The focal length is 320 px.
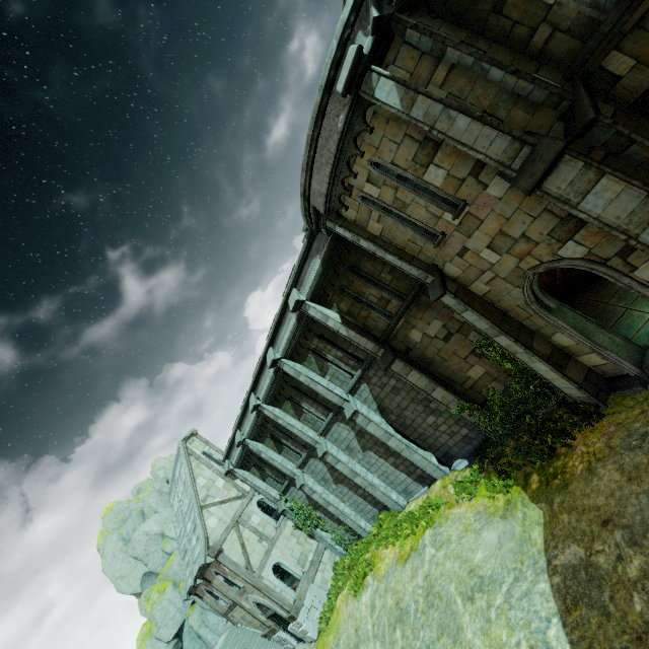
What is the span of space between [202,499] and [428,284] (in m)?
19.6

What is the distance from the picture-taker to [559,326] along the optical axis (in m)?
8.50

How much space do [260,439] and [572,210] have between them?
1878 centimetres

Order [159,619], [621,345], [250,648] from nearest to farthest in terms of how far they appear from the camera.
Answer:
1. [621,345]
2. [250,648]
3. [159,619]

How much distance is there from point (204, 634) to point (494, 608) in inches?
1158

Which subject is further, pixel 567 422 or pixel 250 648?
pixel 250 648

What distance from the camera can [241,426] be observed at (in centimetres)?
1998

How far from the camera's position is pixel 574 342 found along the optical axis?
8711mm

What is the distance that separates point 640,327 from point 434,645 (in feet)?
35.2

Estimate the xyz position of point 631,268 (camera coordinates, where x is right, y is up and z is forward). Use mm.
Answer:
(6481, 1189, 6855)

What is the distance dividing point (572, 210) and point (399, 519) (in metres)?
15.3

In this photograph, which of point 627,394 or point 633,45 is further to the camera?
point 627,394

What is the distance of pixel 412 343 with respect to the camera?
12961 mm

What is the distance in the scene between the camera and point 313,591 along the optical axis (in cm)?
1884

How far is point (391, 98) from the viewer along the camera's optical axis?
6992 mm

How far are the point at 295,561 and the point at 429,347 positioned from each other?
54.6ft

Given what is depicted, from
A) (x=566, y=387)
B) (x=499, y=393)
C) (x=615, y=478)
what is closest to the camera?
(x=615, y=478)

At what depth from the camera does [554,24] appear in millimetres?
5680

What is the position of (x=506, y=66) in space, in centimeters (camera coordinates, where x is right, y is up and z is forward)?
(348, 494, 621)

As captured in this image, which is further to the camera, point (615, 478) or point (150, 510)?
point (150, 510)

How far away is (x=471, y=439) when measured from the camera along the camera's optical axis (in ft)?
44.2

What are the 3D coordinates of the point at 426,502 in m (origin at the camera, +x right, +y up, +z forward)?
(4.34, -7.57, 13.80)

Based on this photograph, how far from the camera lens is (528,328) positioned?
30.7 ft
